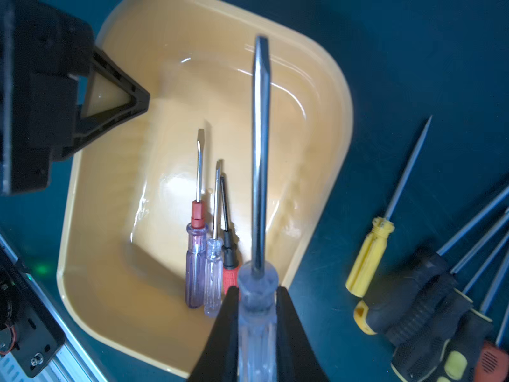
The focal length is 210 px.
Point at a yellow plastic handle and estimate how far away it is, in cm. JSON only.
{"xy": [375, 242], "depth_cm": 18.8}
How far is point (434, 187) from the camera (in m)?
0.188
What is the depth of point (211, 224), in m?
0.213
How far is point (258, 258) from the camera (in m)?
0.084
